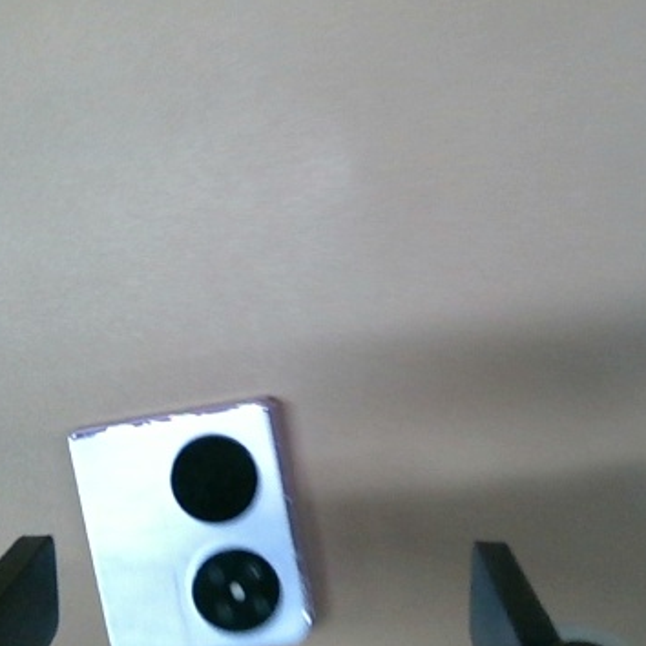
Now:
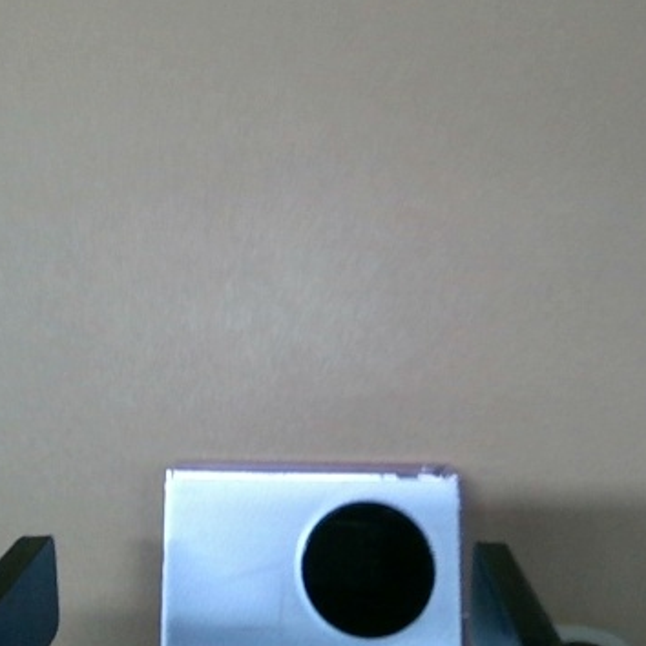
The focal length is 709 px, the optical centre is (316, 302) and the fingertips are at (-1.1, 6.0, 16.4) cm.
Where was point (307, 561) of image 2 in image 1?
[174, 480]
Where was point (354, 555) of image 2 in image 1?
[205, 470]
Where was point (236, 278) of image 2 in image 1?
[95, 284]
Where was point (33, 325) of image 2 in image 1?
out of view
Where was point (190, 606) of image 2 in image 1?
[102, 525]
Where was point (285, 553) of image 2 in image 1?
[160, 478]
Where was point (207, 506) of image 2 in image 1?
[101, 456]
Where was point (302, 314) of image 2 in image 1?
[149, 304]
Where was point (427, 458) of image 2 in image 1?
[251, 393]
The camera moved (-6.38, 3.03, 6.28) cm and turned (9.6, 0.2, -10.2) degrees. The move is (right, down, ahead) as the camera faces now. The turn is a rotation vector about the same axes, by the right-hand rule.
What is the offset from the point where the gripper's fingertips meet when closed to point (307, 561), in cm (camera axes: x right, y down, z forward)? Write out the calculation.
Same point in image 1: (174, 480)
Lens distortion: small
Corrected for the turn = (174, 480) rotated by (-9.6, -0.2, 10.2) degrees = (122, 582)
Disparity in x = 122 − 307 = -185 px
Pixels from centre = 122 − 316 = -194 px
Depth = (focal length × move right − pixels from centre × move ahead) / disparity = (709 × (-6.38) − (-194) × 6.28) / (-185) = (-4523.42 − (-1218.32)) / (-185) = -3305.1 / (-185) = 17.9 cm
Right of the camera = (x − centre x) × depth / focal length = (307 − 316) × 17.9 / 709 = -0.2 cm
Down from the camera = (y − centre y) × depth / focal length = (561 − 302) × 17.9 / 709 = 6.5 cm
From the fingertips = (right, down, depth) − fingertips = (-0.2, 6.5, 17.9) − (-1.1, 6.0, 16.4) = (0.9, 0.5, 1.5) cm
Would closing now pinch that exact spot? maybe
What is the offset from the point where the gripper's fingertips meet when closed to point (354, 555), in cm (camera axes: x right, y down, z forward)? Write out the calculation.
Same point in image 1: (205, 470)
Lens distortion: small
Corrected for the turn = (205, 470) rotated by (-9.6, -0.2, 10.2) degrees = (156, 577)
Disparity in x = 156 − 354 = -198 px
Pixels from centre = 156 − 316 = -160 px
Depth = (focal length × move right − pixels from centre × move ahead) / disparity = (709 × (-6.38) − (-160) × 6.28) / (-198) = (-4523.42 − (-1004.8)) / (-198) = -3518.62 / (-198) = 17.8 cm
Right of the camera = (x − centre x) × depth / focal length = (354 − 316) × 17.8 / 709 = 1.0 cm
Down from the camera = (y − centre y) × depth / focal length = (555 − 302) × 17.8 / 709 = 6.4 cm
From the fingertips = (right, down, depth) − fingertips = (1.0, 6.4, 17.8) − (-1.1, 6.0, 16.4) = (2.1, 0.4, 1.4) cm
Would closing now pinch that exact spot? maybe
